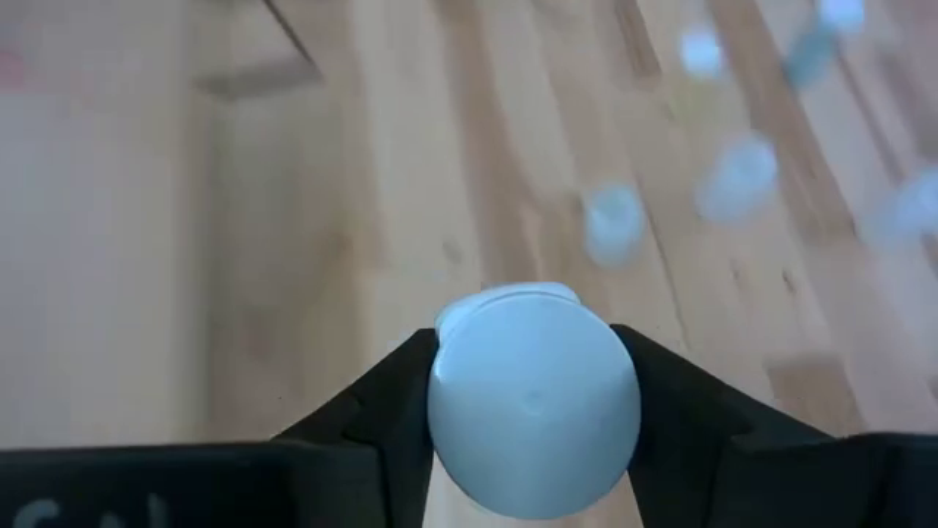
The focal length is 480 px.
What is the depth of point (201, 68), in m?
0.456
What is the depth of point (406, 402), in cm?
7.4
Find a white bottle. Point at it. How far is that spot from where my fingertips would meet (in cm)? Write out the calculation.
Where the fingertips would meet: pixel (517, 352), depth ≈ 11.0 cm
White bottle: pixel (737, 188), depth ≈ 29.5 cm
Ahead = object depth − fingertip depth = 29.5 − 11.0 = 18.5 cm
Right of the fingertips ≈ 15.5 cm
Down from the fingertips ≈ -6.9 cm
Total distance = √(ahead² + right² + down²) = √(18.5² + 15.5² + (-6.9)²) = 25.1 cm
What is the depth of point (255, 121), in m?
0.427
